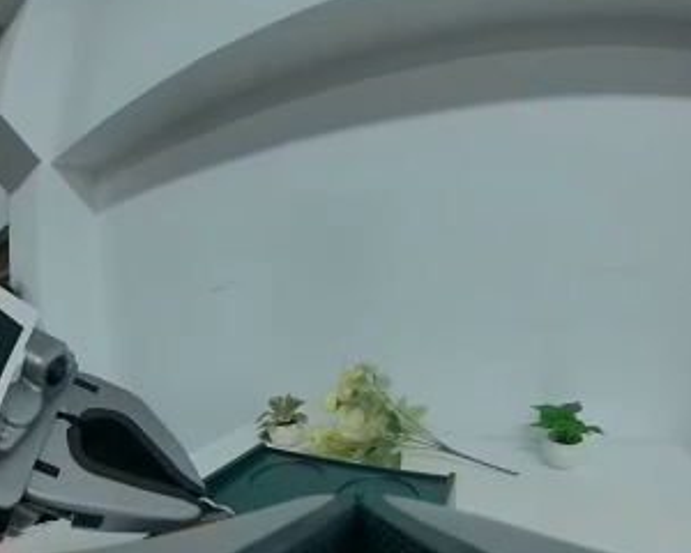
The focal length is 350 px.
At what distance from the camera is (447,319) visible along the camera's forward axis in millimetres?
559

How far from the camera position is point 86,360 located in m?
1.001

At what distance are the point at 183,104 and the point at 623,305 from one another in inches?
38.86

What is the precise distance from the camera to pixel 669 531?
216 mm

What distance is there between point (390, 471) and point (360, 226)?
1.398 feet

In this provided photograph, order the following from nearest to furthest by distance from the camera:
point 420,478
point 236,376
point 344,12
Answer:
1. point 420,478
2. point 344,12
3. point 236,376

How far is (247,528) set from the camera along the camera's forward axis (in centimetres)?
7.6

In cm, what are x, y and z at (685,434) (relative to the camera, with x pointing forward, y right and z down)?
(37.2, 54.5, 23.3)

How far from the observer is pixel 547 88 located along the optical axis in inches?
19.51

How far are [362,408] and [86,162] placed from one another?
116.6 centimetres

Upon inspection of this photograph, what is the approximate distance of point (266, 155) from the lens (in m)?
0.738

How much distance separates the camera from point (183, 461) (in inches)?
7.39

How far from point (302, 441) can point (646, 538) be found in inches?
19.59

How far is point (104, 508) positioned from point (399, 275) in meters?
0.527

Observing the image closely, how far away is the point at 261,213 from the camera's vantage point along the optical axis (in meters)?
0.738

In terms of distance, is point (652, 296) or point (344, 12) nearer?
point (652, 296)

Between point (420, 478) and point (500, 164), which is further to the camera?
point (500, 164)

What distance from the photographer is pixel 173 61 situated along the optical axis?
650 mm

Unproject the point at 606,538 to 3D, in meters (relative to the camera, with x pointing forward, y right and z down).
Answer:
(0.238, 0.269, 0.261)

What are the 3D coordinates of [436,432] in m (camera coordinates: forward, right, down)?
(0.558, 0.160, 0.272)

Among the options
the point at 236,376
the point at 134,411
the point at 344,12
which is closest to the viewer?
the point at 134,411

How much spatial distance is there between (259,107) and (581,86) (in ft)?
2.084
